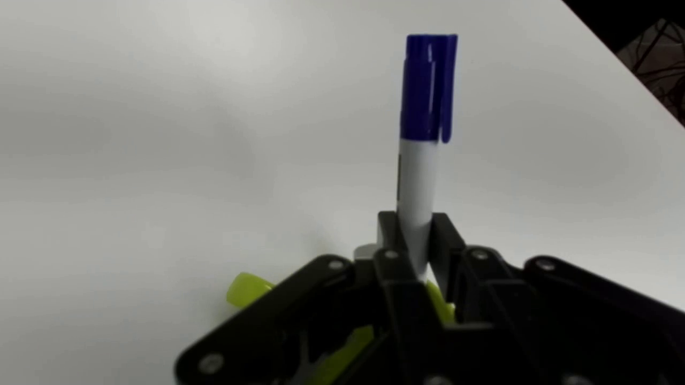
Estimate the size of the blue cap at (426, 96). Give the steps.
True size: about 3.6 cm
Opposite edges: (424, 140), (431, 35)
Size in pixels = sqrt((431 - 424)^2 + (140 - 35)^2) = 105 px
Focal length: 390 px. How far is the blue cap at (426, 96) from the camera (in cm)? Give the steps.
Distance = focal length * true size / size in pixels = 390 * 3.6 / 105 = 13.4 cm
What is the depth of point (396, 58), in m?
0.337
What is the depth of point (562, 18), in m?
0.374
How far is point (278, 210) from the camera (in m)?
0.286
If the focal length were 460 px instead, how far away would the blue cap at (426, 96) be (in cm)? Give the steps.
Distance = focal length * true size / size in pixels = 460 * 3.6 / 105 = 15.8 cm
